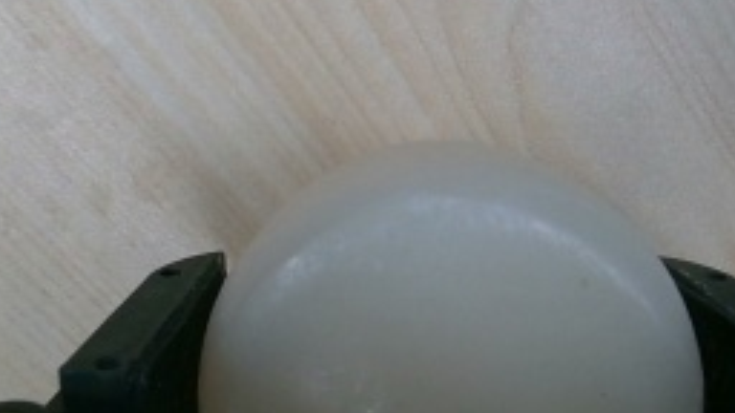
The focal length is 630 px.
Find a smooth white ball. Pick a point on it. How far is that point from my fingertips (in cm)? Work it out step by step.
Where the fingertips would meet: pixel (427, 291), depth ≈ 11.2 cm
Smooth white ball: pixel (452, 359), depth ≈ 7.3 cm
Forward = object depth − fingertip depth = 7.3 − 11.2 = -3.9 cm
Right of the fingertips ≈ 0.0 cm
Down from the fingertips ≈ 0.6 cm
Total distance = √(forward² + right² + down²) = √((-3.9)² + 0.0² + 0.6²) = 3.9 cm
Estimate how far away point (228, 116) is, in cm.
11.4
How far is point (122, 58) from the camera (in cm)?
11.1
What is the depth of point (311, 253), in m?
0.072
